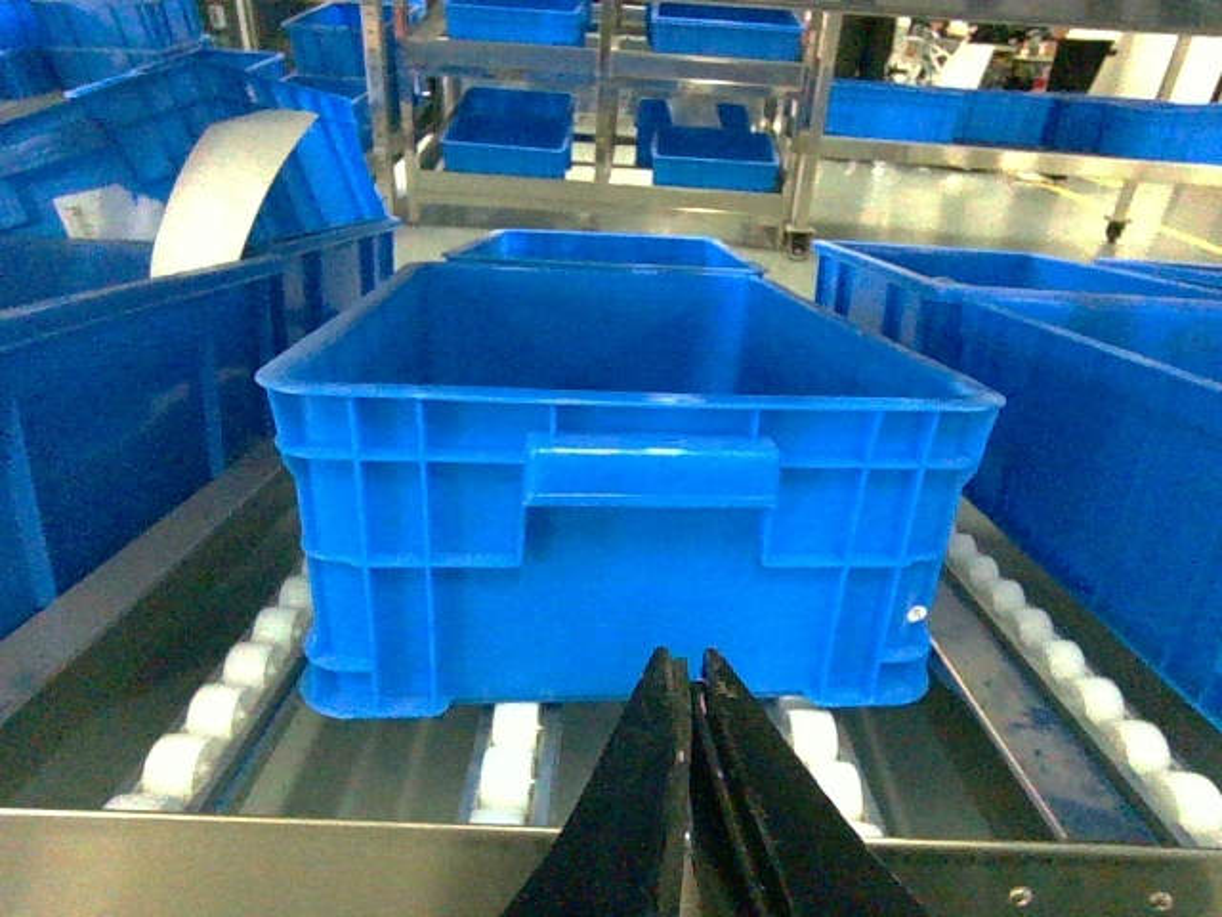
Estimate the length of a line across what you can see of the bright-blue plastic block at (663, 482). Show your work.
Actual size ~ 28.9 cm
Edge pixels: (299, 492), (969, 475)
Size in pixels = sqrt((969 - 299)**2 + (492 - 475)**2) = 670 px
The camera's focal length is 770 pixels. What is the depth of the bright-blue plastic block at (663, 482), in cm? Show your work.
Depth = focal length * actual size / size in pixels = 770 * 28.9 / 670 = 33.2 cm
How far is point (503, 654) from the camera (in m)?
0.356
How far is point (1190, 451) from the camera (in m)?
0.406
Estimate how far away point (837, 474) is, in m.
0.330
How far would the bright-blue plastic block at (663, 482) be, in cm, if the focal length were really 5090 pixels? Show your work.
Depth = focal length * actual size / size in pixels = 5090 * 28.9 / 670 = 219.6 cm
